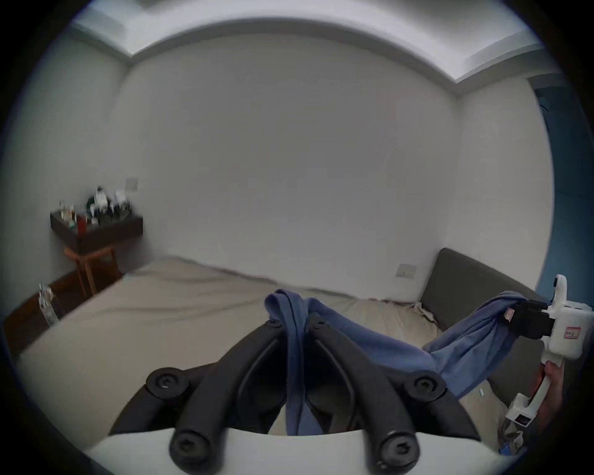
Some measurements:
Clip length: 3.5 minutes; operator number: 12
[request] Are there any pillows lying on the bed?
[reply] No, I don't see any pillows on the bed.
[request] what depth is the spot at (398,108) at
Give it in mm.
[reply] The spot at (398,108) sits about 837 millimetres away.
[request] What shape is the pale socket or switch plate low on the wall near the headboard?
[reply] Roughly rectangular
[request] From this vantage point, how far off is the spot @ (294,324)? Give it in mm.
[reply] 97 millimetres.
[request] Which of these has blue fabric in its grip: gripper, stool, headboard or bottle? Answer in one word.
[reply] Gripper
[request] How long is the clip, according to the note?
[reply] The clip is 3.5 minutes long.
